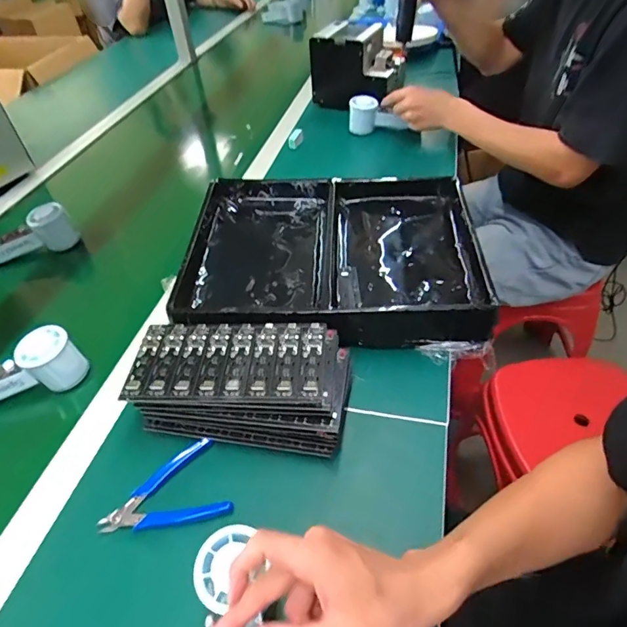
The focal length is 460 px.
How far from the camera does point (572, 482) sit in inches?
14.17

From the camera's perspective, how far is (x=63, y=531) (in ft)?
1.381

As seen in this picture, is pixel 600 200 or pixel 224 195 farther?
pixel 600 200

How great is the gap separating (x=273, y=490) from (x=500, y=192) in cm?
87.2

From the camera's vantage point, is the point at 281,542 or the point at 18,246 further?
the point at 18,246

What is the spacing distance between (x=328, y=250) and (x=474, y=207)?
59.6 centimetres

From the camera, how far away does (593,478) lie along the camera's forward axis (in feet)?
1.180

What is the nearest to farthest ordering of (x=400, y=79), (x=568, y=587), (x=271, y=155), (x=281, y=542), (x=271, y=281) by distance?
(x=281, y=542) < (x=568, y=587) < (x=271, y=281) < (x=400, y=79) < (x=271, y=155)

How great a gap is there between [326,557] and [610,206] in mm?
883

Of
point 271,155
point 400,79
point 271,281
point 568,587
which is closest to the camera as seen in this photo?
point 568,587

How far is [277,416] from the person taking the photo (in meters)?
0.437

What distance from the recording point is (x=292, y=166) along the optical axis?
1.259 meters

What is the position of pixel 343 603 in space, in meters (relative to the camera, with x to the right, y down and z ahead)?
(0.019, 0.178, 0.281)

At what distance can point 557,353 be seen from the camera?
1.510m

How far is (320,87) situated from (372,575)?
105.5cm

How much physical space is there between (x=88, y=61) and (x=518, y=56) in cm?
132.8

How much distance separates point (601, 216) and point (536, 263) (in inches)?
5.95

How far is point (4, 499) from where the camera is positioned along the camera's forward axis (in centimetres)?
56.3

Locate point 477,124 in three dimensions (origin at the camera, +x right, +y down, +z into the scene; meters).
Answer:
(0.297, -0.344, 0.830)

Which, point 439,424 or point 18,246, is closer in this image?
point 439,424

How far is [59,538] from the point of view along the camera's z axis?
417 mm

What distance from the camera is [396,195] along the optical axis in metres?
0.679

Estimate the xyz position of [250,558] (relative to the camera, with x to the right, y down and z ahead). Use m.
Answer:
(-0.040, 0.155, 0.290)
